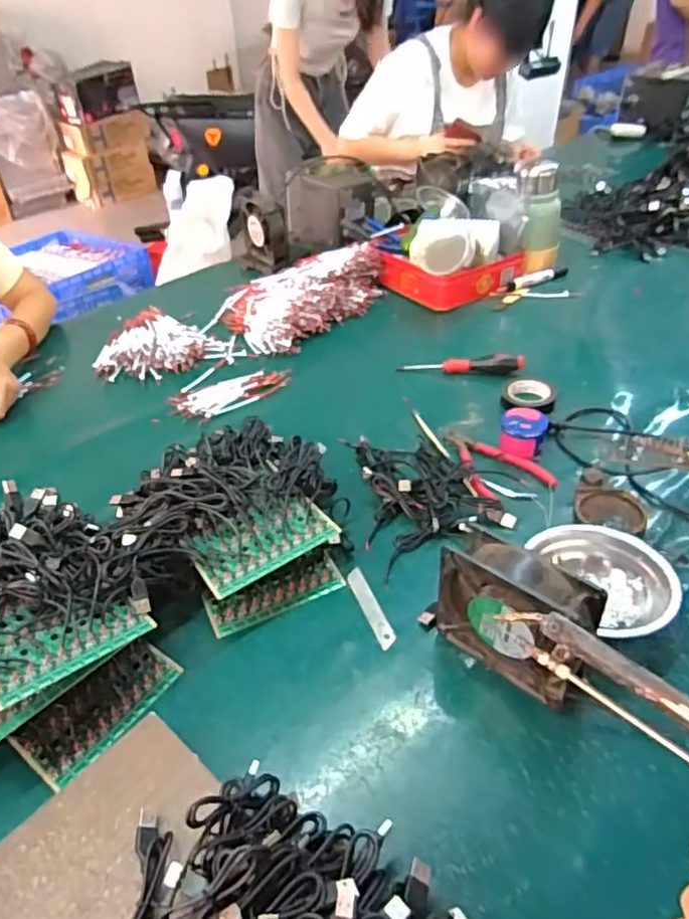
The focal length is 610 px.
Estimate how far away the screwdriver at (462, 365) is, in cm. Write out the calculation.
Opposite edges: (398, 367), (524, 366)
Actual size across the line of sight ~ 18.5 cm
Size in the image = sqrt((524 - 398)**2 + (367 - 366)**2) = 126 px
Distance = focal length * actual size / size in the image = 610 * 18.5 / 126 = 89.6 cm
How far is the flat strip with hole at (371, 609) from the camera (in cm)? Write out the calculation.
Opposite edges: (351, 570), (391, 647)
Actual size across the line of sight ~ 8.7 cm
Size in the image = sqrt((391 - 351)**2 + (647 - 570)**2) = 87 px
Distance = focal length * actual size / size in the image = 610 * 8.7 / 87 = 61.0 cm
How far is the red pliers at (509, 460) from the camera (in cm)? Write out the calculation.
Opposite edges: (458, 454), (557, 483)
Actual size across the line of sight ~ 12.4 cm
Size in the image = sqrt((557 - 458)**2 + (483 - 454)**2) = 103 px
Distance = focal length * actual size / size in the image = 610 * 12.4 / 103 = 73.4 cm
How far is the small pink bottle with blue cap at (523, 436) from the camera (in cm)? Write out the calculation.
Opposite edges: (529, 408), (517, 457)
Actual size across the line of sight ~ 6.1 cm
Size in the image = sqrt((529 - 517)**2 + (457 - 408)**2) = 50 px
Distance = focal length * actual size / size in the image = 610 * 6.1 / 50 = 74.4 cm
